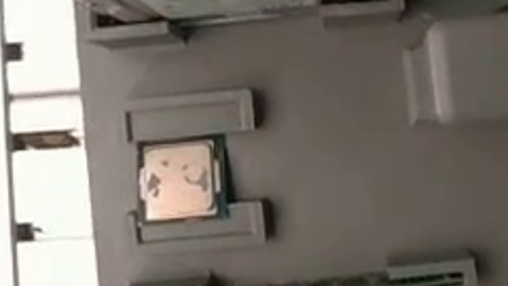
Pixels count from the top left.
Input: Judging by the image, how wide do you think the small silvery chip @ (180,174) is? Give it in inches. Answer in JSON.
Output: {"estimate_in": 1.3}
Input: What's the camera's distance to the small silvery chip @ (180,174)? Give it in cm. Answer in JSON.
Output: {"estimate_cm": 35.5}
